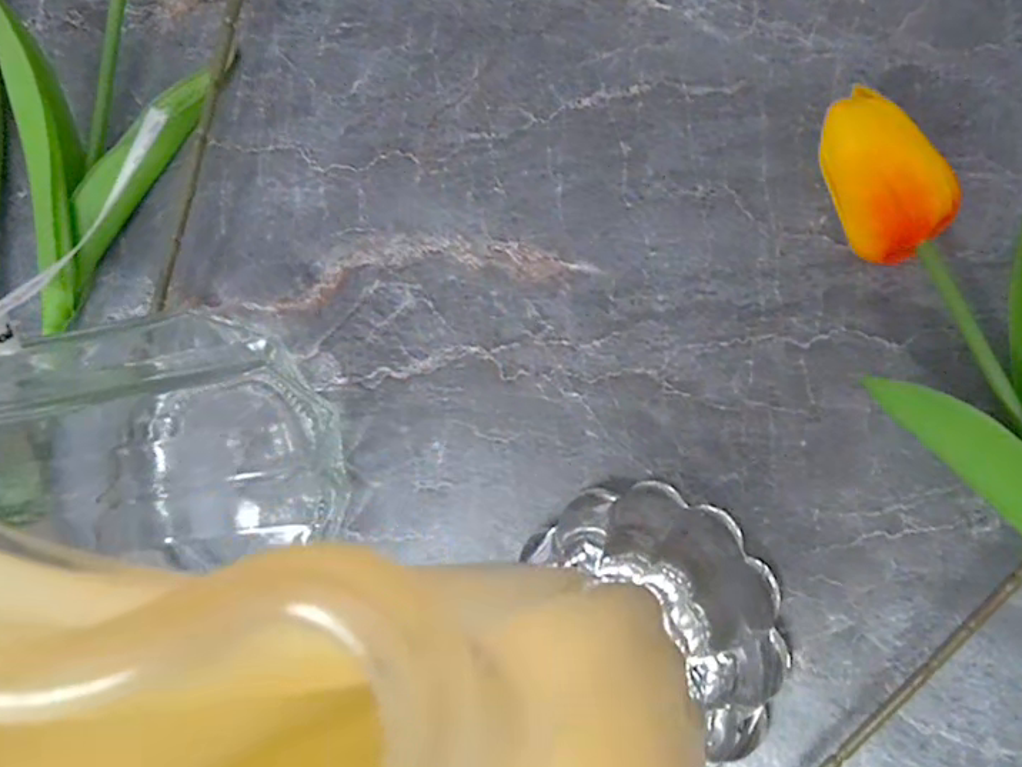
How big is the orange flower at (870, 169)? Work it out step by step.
True size ≈ 4.3 cm
Edge pixels: (826, 113), (928, 242)
Apparent size = sqrt((928 - 826)^2 + (242 - 113)^2) = 164 px
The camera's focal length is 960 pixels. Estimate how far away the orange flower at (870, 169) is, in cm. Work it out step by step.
Distance from the camera = focal length * true size / apparent size = 960 * 4.3 / 164 = 25.2 cm
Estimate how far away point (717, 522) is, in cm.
29.9
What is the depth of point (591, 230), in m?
0.308
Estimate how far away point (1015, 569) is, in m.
0.277
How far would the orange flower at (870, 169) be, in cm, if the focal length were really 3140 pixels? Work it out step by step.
Distance from the camera = focal length * true size / apparent size = 3140 * 4.3 / 164 = 82.3 cm
